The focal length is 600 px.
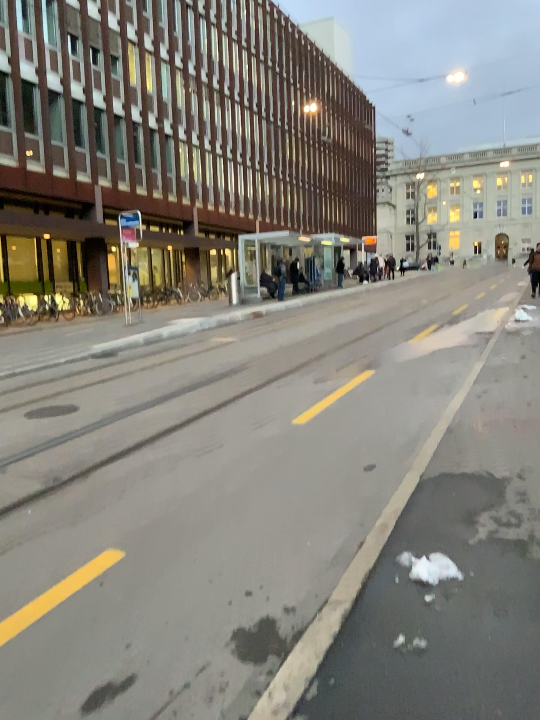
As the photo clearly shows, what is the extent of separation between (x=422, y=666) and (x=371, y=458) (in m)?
2.62

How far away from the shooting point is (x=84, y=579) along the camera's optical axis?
3.26 metres

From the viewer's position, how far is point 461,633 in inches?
96.1

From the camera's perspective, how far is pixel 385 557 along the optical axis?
318 centimetres

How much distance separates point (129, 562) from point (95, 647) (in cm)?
81

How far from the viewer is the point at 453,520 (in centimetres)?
351

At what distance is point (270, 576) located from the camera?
10.5 feet

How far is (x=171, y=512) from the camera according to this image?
4.18 m

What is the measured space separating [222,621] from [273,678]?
50 cm

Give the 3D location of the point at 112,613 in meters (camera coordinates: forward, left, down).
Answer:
(2.95, 0.77, 1.29)

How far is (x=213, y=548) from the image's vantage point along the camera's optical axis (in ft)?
11.8

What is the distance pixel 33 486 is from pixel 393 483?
2.74m

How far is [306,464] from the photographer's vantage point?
4.84 meters

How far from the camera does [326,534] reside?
3648 millimetres

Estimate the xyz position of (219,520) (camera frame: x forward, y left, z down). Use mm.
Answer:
(3982, 328, 1117)

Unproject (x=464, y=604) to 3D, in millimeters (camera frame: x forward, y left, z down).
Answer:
(2645, -861, 1114)
